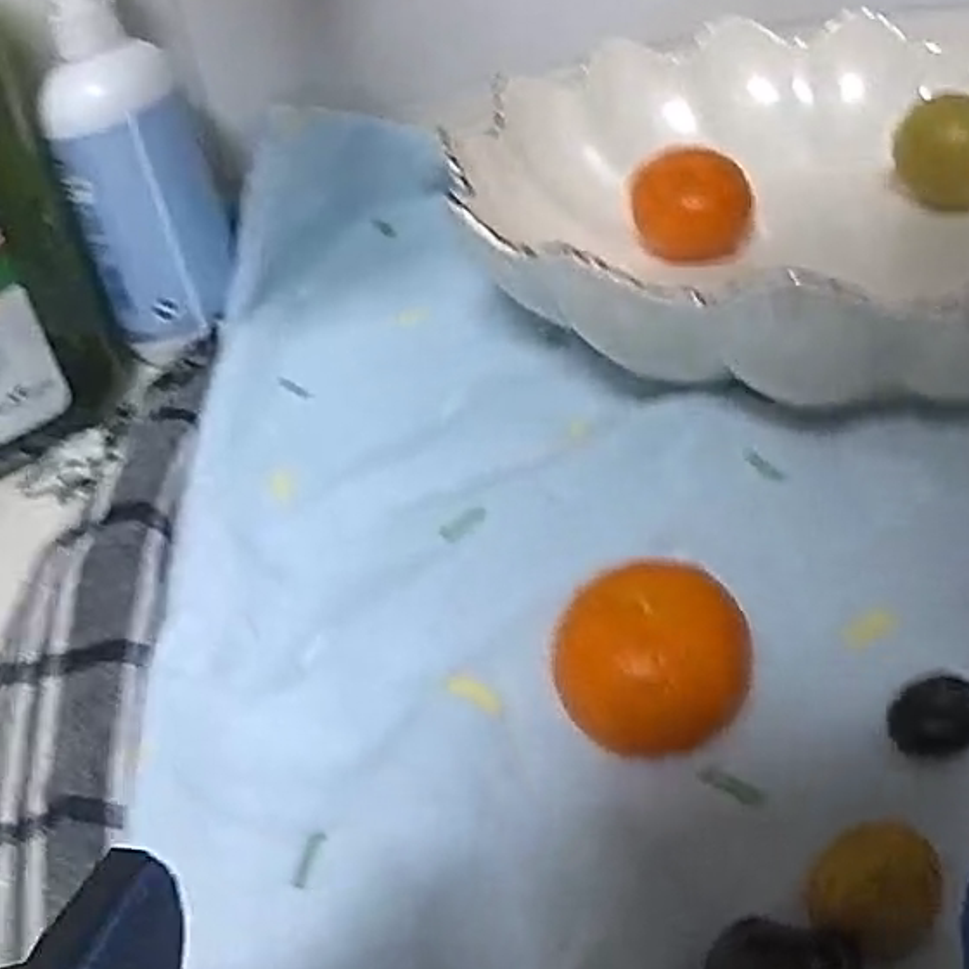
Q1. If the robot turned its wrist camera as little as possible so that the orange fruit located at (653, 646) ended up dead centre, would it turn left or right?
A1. right

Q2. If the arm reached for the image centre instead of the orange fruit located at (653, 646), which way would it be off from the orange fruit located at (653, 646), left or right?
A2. left

